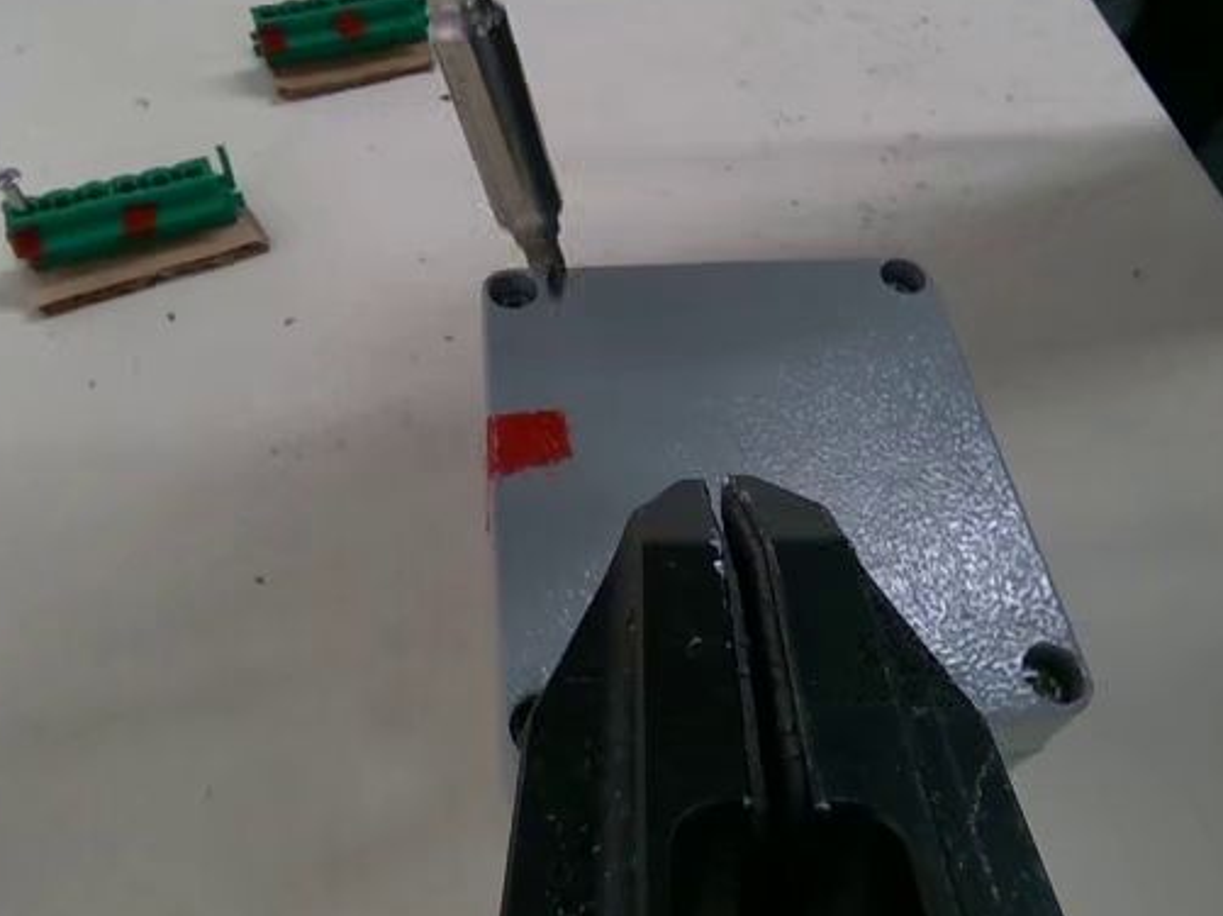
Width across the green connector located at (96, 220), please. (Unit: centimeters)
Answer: Maybe 1.6 centimeters.
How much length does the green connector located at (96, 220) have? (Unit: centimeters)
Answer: About 4.9 centimeters.
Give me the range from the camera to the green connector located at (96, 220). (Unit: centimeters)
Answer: Around 21.2 centimeters.
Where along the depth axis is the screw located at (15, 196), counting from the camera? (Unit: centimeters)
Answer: Approximately 20.3 centimeters.
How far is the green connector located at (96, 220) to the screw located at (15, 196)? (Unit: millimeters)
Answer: They're about 16 millimeters apart.
